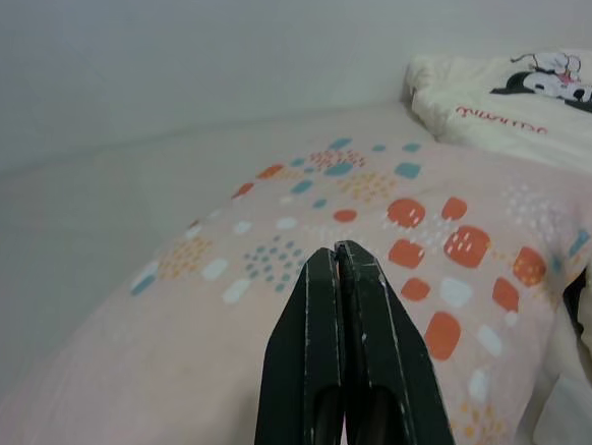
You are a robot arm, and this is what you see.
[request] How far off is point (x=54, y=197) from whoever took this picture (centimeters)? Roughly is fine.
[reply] 82 cm
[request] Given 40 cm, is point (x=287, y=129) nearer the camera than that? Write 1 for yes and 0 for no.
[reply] 0
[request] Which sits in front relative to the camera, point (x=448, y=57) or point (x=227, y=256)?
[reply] point (x=227, y=256)
